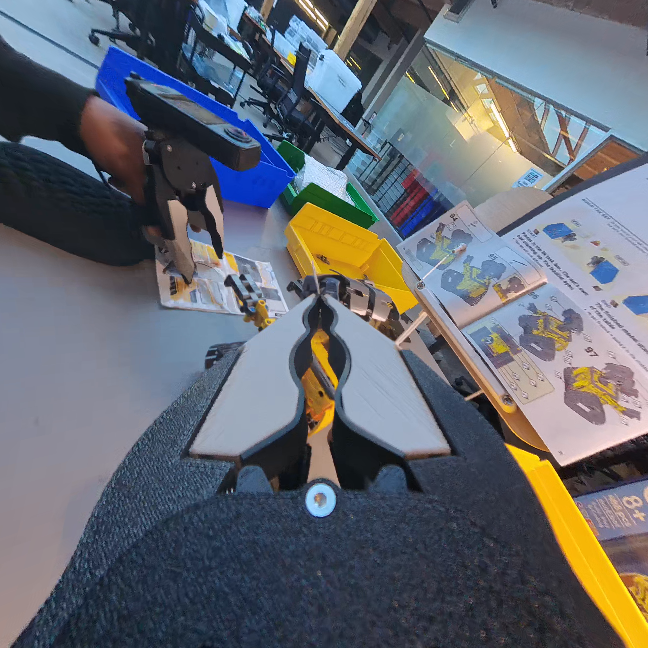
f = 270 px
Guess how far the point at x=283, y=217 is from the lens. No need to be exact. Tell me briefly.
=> From the viewpoint of this photo, the point at x=283, y=217 is 0.68 metres away.
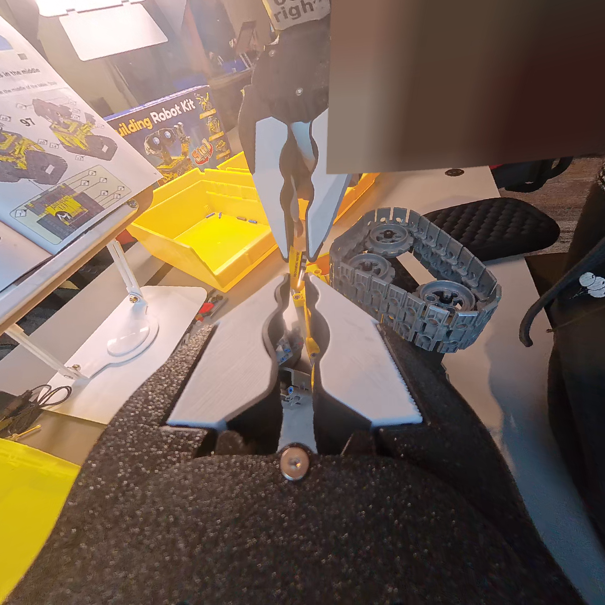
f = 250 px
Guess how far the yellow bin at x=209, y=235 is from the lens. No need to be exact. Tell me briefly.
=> From the viewpoint of this photo, the yellow bin at x=209, y=235 is 0.56 metres away.
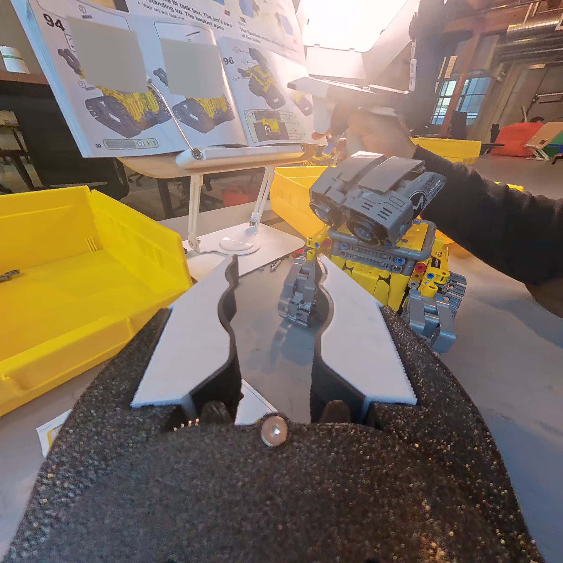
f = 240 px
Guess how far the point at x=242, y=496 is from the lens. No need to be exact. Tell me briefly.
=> From the viewpoint of this photo, the point at x=242, y=496 is 0.04 metres away.
